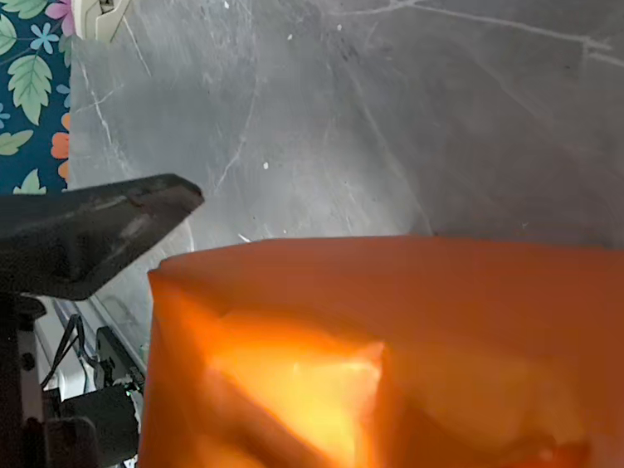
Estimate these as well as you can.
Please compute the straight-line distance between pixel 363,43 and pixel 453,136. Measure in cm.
6.8 centimetres

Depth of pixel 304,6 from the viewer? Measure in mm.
It's 304 millimetres away.

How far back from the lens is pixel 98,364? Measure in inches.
22.2 inches.

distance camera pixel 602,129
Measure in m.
The depth is 0.200 metres.

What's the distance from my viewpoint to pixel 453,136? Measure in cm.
Depth: 24.4 centimetres.

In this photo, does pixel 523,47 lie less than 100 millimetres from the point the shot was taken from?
no

